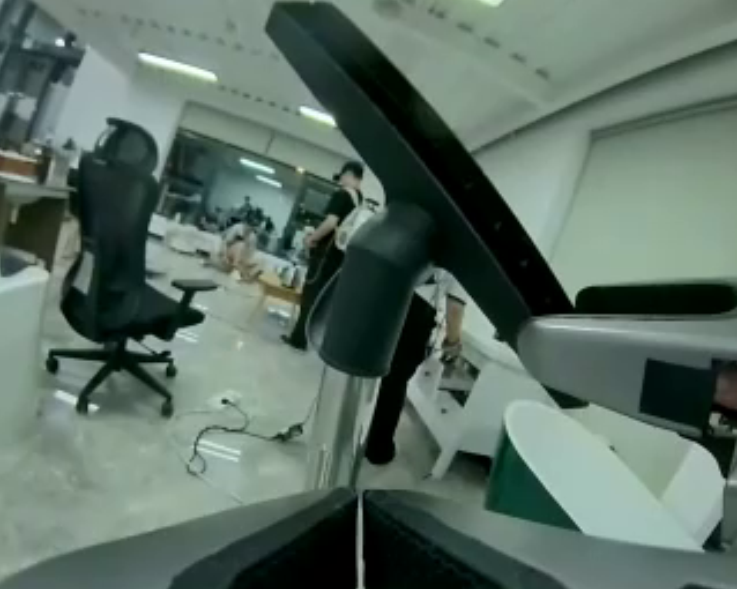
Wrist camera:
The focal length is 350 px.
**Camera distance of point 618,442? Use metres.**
around 1.459 metres

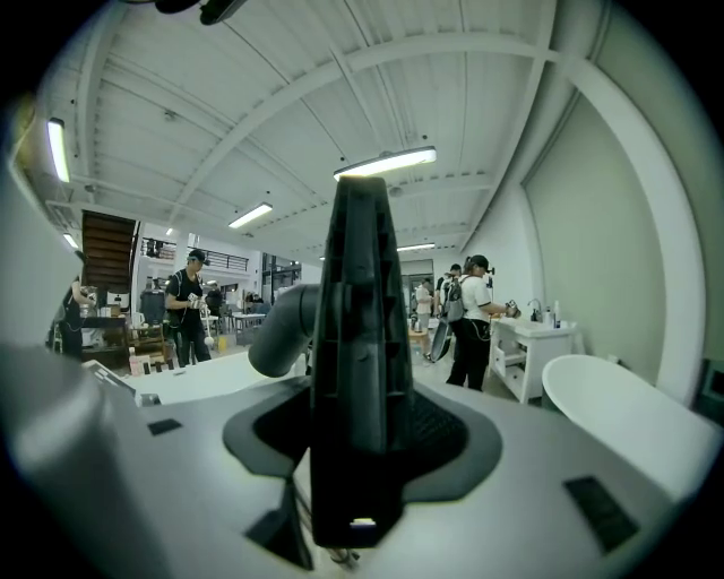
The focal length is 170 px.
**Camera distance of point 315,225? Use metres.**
around 3.800 metres

